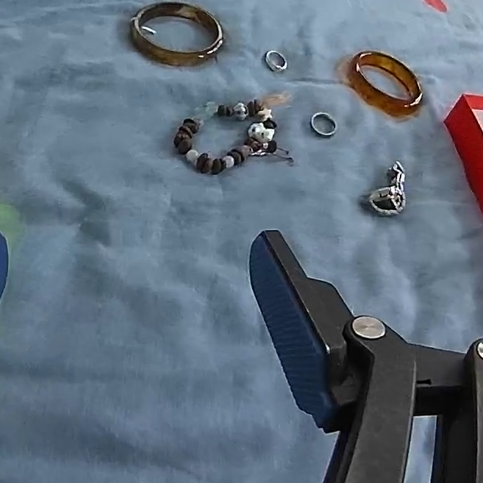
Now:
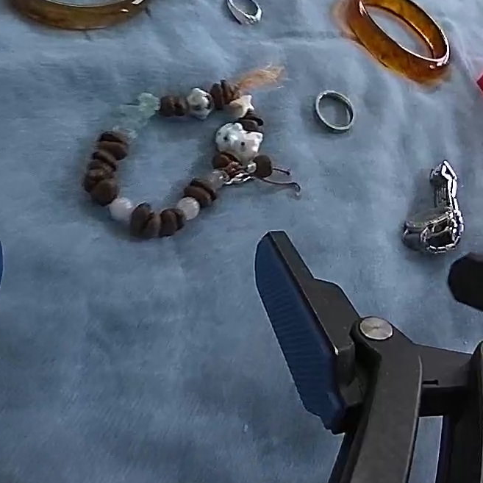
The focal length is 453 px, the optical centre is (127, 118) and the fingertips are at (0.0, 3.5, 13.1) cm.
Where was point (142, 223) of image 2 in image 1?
[203, 164]
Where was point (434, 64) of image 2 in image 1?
[407, 104]
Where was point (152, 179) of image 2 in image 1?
[210, 145]
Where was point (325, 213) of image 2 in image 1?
[306, 175]
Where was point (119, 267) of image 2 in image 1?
[188, 182]
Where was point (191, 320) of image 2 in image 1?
[224, 214]
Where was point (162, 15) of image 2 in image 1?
[224, 61]
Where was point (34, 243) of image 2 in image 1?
[146, 165]
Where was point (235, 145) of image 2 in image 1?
[258, 134]
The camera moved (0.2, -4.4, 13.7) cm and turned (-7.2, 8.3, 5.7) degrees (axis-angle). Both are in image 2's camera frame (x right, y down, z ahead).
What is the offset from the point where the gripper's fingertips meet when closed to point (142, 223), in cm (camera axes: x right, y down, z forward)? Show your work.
In image 1: (203, 164)
Lens distortion: small
Corrected for the turn = (203, 164) rotated by (7.2, -8.3, -5.7) degrees = (138, 102)
Disparity in y = 102 - 223 = -121 px
Pixels from centre = 102 - 118 = -16 px
Depth = (focal length · move down - pixels from centre · move ahead) / disparity = (453 · (-4.4) - (-16) · 13.7) / (-121) = (-1993.2 - (-219.2)) / (-121) = -1774 / (-121) = 14.7 cm
Right of the camera = (x - centre x) · depth / focal length = (142 - 127) · 14.7 / 453 = 0.5 cm
Down from the camera = (y - centre y) · depth / focal length = (223 - 118) · 14.7 / 453 = 3.4 cm
Offset = (right, down, depth) - fingertips = (0.5, 3.4, 14.7) - (0.0, 3.5, 13.1) = (0.5, -0.1, 1.6) cm
Between the fingers? maybe
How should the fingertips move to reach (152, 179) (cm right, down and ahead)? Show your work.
In image 1: (210, 145)
Lens distortion: small
Corrected for the turn = (210, 145) rotated by (7.2, -8.3, -5.7) degrees = (143, 83)
Disparity in y = 83 - 179 = -96 px
Pixels from centre = 83 - 118 = -35 px
Depth = (focal length · move down - pixels from centre · move ahead) / disparity = (453 · (-4.4) - (-35) · 13.7) / (-96) = (-1993.2 - (-479.5)) / (-96) = -1513.7 / (-96) = 15.8 cm
Right of the camera = (x - centre x) · depth / focal length = (152 - 127) · 15.8 / 453 = 0.9 cm
Down from the camera = (y - centre y) · depth / focal length = (179 - 118) · 15.8 / 453 = 2.1 cm
Offset = (right, down, depth) - fingertips = (0.9, 2.1, 15.8) - (0.0, 3.5, 13.1) = (0.9, -1.4, 2.7) cm
Between the fingers? no
